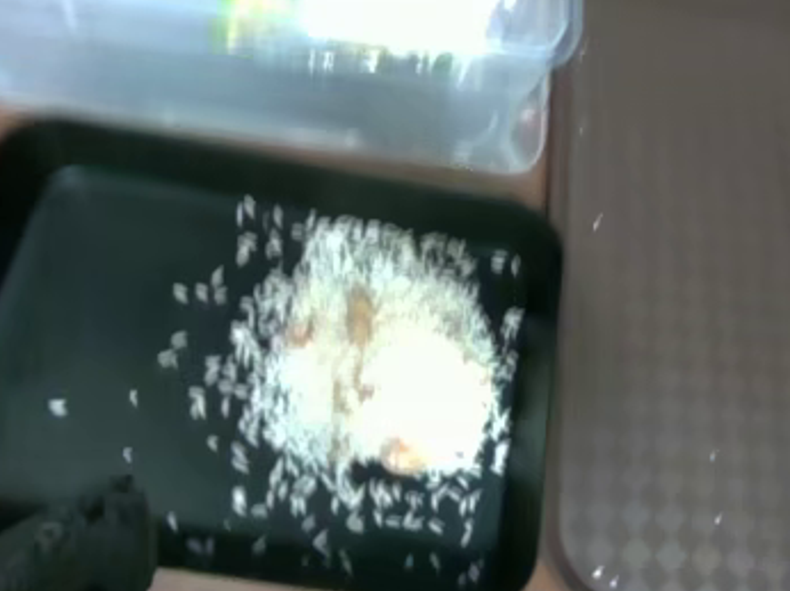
Input: lateral delta fingertips to the black tray at (99, 211)
Output: That's 7.5 in left.
Input: Advance the TCP 5 in along its approach direction: would it remain short of the black tray at (99, 211)?
Output: yes
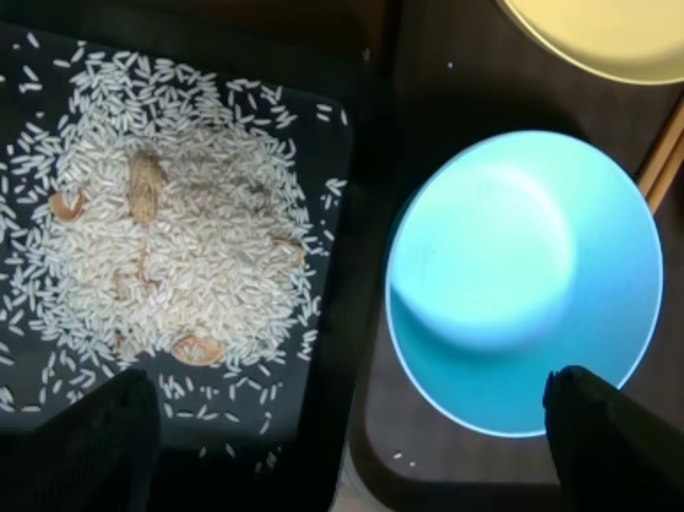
Input: lateral delta fingertips to the light blue bowl at (524, 276)
Output: That's 3.2 in right.
Input: Advance the TCP 3 in along its approach direction: would it remain short of the light blue bowl at (524, 276)?
Output: yes
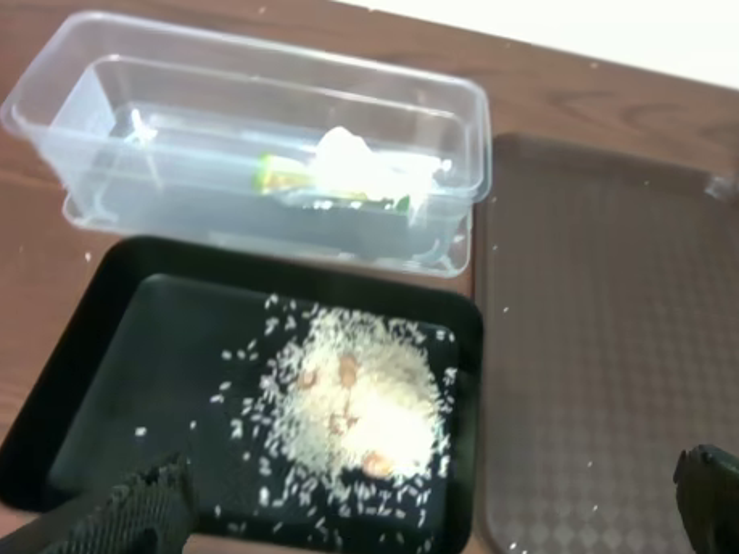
Input: lateral delta fingertips to the black tray at (176, 305)
Output: That's 7.5 in left.
Input: Advance the TCP 20 in along its approach direction: would it remain short of the black tray at (176, 305)?
Output: no
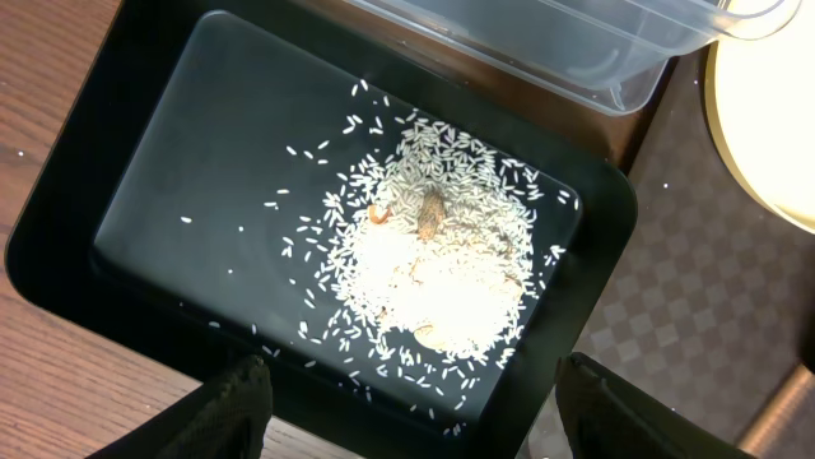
Input: lateral delta fingertips to the black tray at (140, 319)
Output: That's 5.9 in left.
Input: Advance the TCP 11 in along its approach direction: would it remain short of the black tray at (140, 319)?
Output: no
